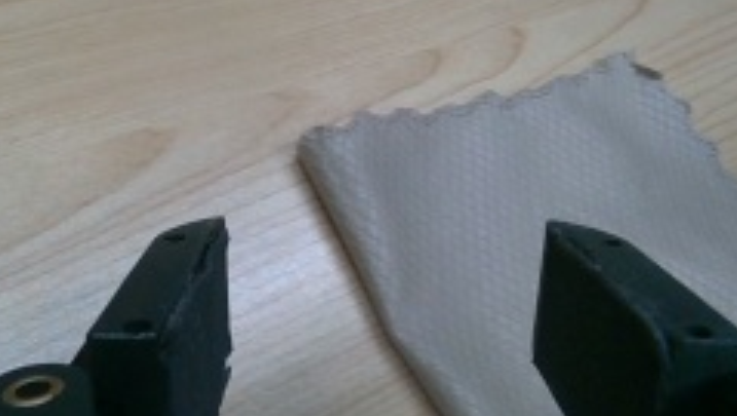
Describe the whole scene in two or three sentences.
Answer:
A folded greyish-beige cloth with a fine textured pattern and zigzag-cut edges lies on a light wood-grain surface. Two black gripper fingers reach in from the bottom left and bottom right, with the cloth partly between them.
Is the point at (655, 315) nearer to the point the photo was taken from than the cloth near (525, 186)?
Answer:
yes
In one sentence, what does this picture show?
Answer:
The picture shows a robot gripper's two black fingers over a folded greyish cloth on a light wooden surface.
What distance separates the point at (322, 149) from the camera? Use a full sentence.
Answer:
Measured from the camera, the point at (322, 149) is 16.4 centimetres away.
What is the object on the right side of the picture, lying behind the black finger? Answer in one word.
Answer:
Cloth
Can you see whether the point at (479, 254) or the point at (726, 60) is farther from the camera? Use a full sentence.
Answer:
As for the point at (479, 254) and the point at (726, 60), the farther away is the point at (726, 60).
